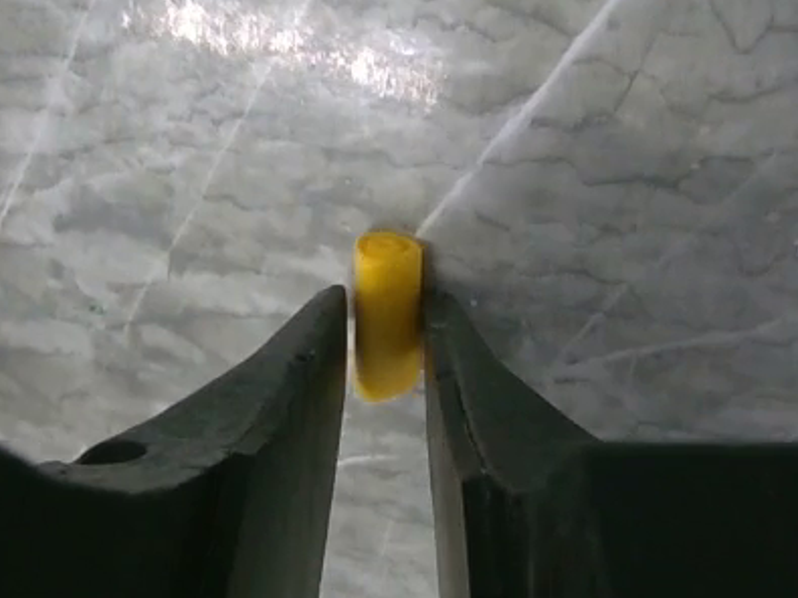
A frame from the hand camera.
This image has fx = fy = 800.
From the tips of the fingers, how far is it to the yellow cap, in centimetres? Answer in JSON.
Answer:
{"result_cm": 1.4}
